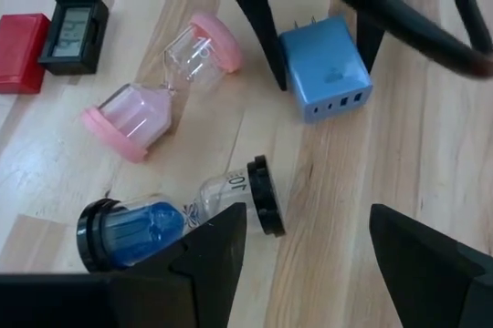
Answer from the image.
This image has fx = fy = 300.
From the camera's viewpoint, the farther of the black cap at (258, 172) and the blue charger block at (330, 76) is the blue charger block.
